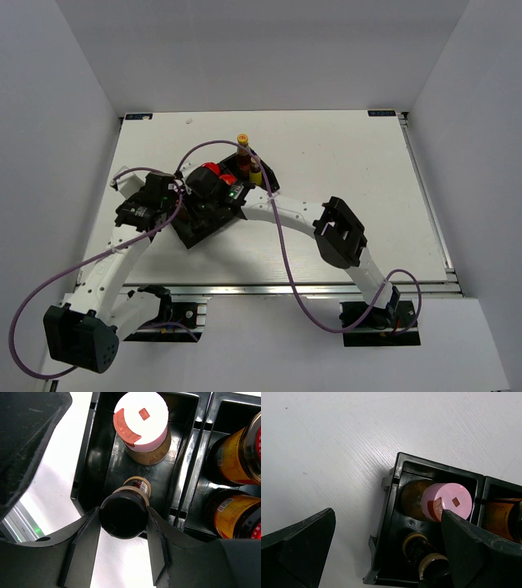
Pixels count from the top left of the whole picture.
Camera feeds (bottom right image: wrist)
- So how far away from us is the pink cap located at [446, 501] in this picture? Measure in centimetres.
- Around 20.5 cm.
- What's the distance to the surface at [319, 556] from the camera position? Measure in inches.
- Around 4.7 in.
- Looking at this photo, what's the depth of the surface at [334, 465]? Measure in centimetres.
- Around 28.6 cm.
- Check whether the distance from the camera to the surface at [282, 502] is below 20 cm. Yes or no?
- No.
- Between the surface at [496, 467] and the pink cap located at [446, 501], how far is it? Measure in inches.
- Around 7.8 in.
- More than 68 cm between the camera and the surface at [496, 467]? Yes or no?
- No.
